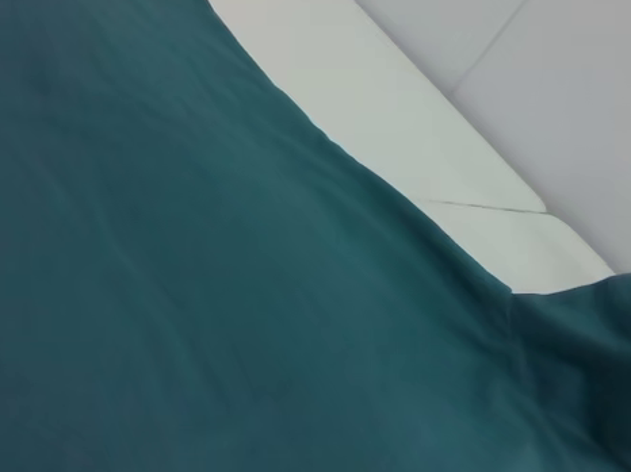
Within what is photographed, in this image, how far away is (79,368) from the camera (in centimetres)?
32.4

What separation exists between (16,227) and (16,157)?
5.2 centimetres

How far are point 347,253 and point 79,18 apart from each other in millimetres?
234

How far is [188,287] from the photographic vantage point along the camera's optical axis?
0.40 m

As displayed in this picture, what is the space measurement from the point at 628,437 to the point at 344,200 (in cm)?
23.8

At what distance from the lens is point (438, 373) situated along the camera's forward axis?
475mm

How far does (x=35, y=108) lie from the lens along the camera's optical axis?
440 mm

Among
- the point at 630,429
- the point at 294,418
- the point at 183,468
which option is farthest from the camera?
the point at 630,429

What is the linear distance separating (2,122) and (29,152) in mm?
22

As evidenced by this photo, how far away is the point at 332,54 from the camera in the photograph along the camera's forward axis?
82.7cm

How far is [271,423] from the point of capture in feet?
1.19

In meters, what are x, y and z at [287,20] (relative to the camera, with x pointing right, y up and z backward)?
(-0.027, 0.213, -0.817)

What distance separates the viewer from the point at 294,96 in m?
0.68

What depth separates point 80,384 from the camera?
1.042ft

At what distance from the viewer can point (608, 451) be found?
1.653ft

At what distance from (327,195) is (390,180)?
0.11 metres

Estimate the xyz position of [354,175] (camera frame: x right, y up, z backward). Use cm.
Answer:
(2.9, 4.6, -61.5)

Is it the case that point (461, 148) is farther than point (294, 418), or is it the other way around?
point (461, 148)

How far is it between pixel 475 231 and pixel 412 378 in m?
0.27

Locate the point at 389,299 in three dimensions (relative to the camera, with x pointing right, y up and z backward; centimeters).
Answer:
(4.6, -3.9, -50.8)

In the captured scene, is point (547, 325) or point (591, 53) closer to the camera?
point (547, 325)

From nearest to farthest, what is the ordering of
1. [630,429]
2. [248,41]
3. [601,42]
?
[630,429] < [248,41] < [601,42]

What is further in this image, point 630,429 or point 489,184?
point 489,184
